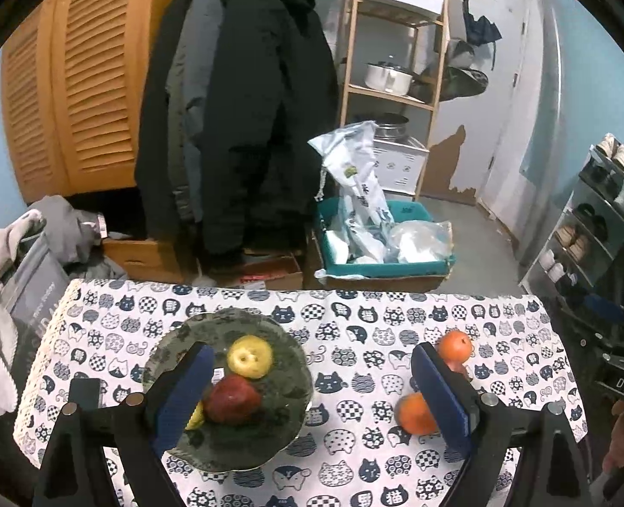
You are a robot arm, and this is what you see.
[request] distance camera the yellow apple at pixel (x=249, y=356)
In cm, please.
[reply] 30.8cm.
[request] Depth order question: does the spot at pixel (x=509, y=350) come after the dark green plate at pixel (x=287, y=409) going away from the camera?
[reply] Yes.
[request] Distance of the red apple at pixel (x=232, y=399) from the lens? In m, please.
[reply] 0.270m.
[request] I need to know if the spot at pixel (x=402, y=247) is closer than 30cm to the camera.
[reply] No.
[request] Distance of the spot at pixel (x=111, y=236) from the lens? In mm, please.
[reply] 776mm.
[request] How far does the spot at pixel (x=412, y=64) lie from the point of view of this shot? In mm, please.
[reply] 785mm.
